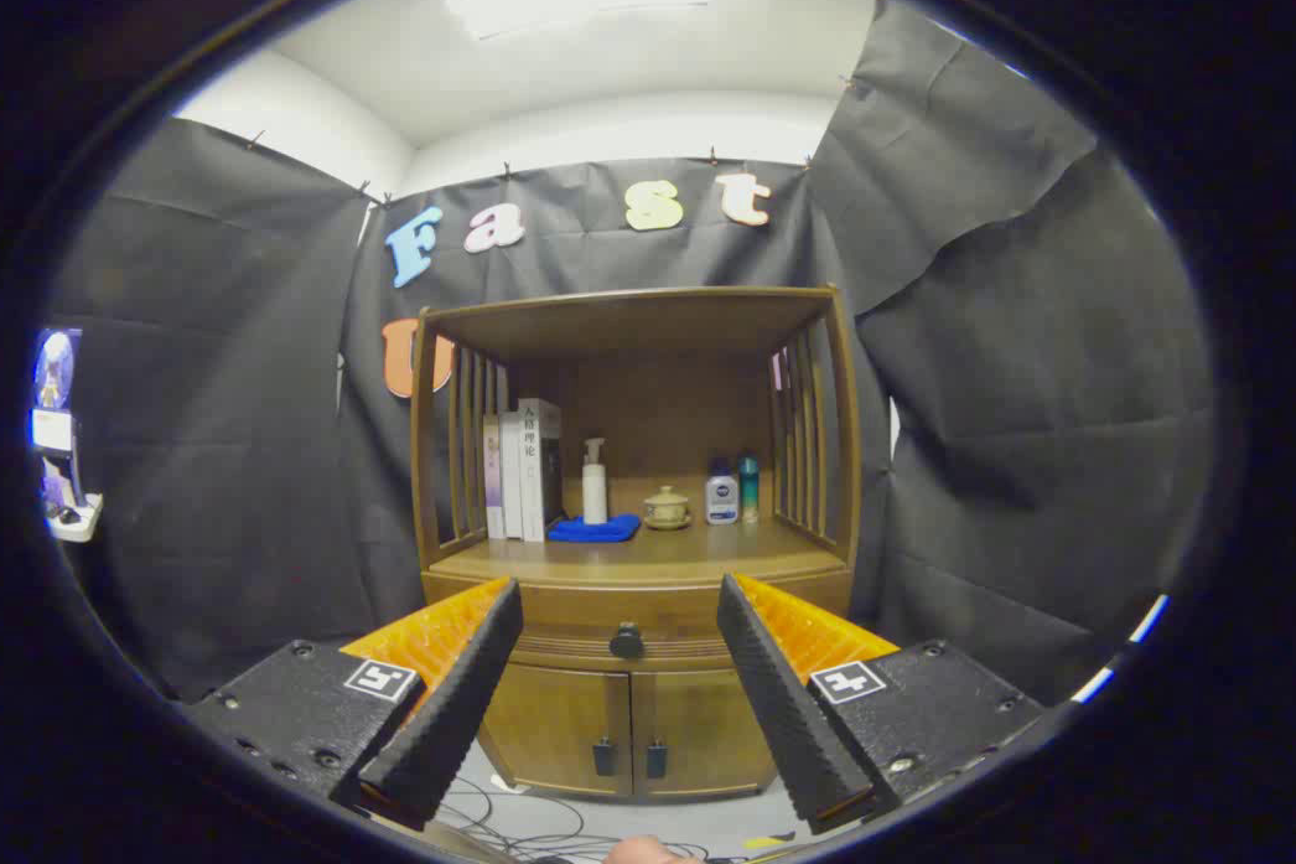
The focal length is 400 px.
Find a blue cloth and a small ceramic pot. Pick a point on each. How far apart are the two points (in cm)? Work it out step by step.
Blue cloth: at (571, 531), depth ≈ 64.0 cm
Small ceramic pot: at (664, 506), depth ≈ 69.5 cm
Gap in the image plane ≈ 16.3 cm
Depth gap = 69.5 − 64.0 = 5.5 cm
Distance = √(gap in the image plane² + depth gap²) = √(16.3² + 5.5²) = 17.2 cm
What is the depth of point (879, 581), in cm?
87.7
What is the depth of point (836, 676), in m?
0.062
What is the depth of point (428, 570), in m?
0.438
